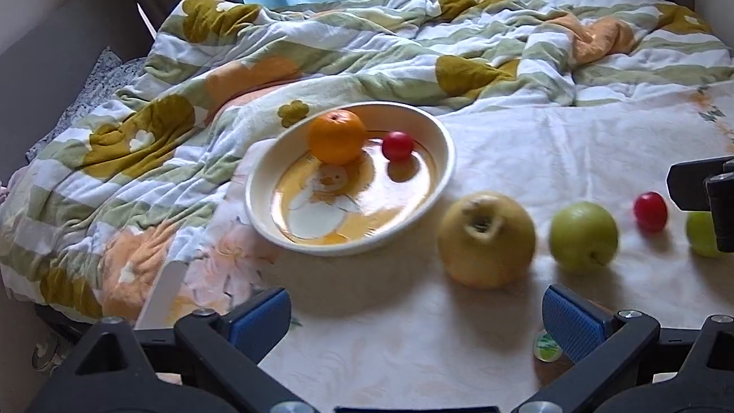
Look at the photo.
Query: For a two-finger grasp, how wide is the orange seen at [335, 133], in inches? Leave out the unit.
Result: 2
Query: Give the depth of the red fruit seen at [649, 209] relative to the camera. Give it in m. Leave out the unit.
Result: 0.30
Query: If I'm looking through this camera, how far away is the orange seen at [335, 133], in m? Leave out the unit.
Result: 0.39
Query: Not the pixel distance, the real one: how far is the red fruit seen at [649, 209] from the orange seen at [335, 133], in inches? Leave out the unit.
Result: 11
